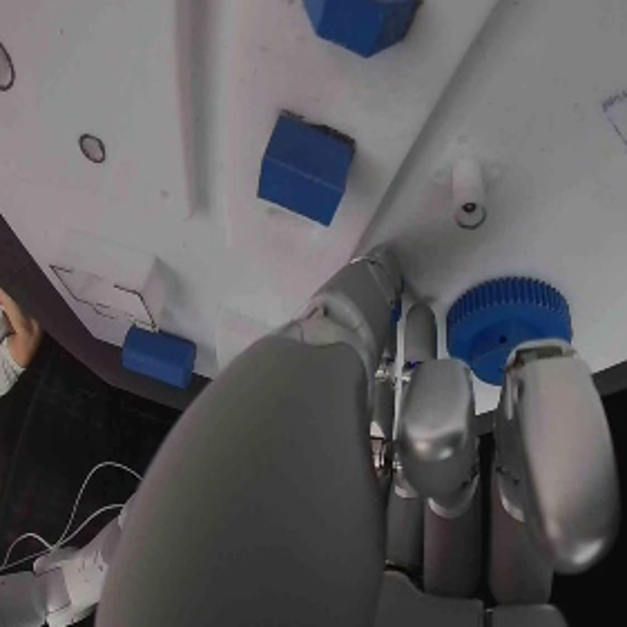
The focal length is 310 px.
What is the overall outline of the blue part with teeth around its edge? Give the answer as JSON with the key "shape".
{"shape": "round"}
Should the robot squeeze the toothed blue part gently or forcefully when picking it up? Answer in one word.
Gently
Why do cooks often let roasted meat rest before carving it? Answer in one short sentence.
Resting helps the meat hold on to its juices when it is cut.
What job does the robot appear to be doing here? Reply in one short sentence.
It seems to be handling blue parts on a white board, perhaps to fit them in place.
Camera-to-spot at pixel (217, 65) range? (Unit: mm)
Maybe 76 millimetres.
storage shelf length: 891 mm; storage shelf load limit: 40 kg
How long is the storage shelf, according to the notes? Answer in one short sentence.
The storage shelf is 891 mm long.
